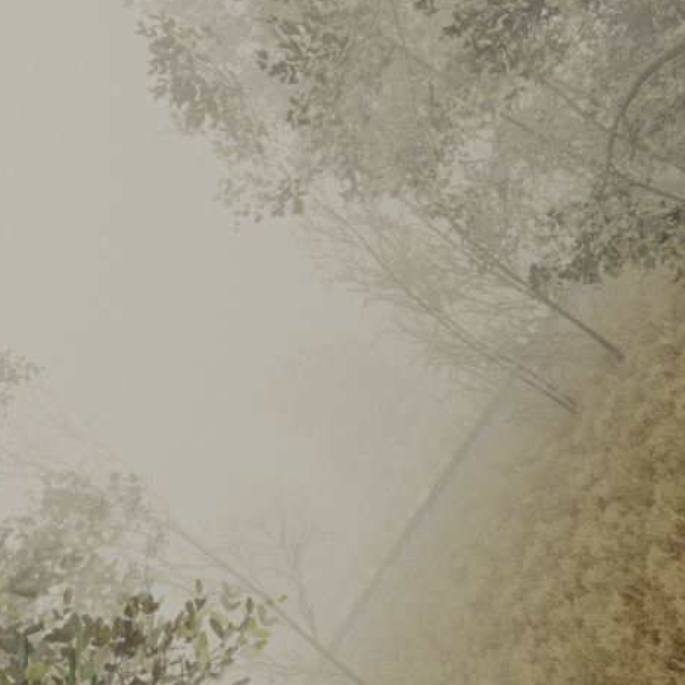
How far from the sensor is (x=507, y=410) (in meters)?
21.3

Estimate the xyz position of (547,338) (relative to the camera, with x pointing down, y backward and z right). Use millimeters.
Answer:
(-90, -11592, 5131)

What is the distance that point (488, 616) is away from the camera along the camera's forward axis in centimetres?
1020

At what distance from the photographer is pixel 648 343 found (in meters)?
10.3

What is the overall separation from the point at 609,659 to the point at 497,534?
6.20 metres

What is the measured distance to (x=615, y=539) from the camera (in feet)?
24.2

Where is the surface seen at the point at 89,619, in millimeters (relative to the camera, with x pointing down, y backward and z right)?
(2466, -4196, -2239)

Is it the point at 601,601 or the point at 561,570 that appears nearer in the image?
the point at 601,601

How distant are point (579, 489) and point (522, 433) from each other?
24.6ft

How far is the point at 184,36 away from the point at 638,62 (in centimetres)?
1077

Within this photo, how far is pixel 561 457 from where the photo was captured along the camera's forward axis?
1194 centimetres

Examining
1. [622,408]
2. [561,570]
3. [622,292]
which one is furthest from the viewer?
[622,292]

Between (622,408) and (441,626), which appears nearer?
(622,408)

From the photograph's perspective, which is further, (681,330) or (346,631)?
(346,631)

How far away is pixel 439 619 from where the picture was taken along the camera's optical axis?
40.2 ft

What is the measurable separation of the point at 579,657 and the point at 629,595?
1.23 metres

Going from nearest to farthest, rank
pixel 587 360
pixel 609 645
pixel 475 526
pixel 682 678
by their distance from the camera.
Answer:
pixel 682 678
pixel 609 645
pixel 587 360
pixel 475 526

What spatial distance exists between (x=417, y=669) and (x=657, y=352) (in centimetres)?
979

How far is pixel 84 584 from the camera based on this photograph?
340 inches
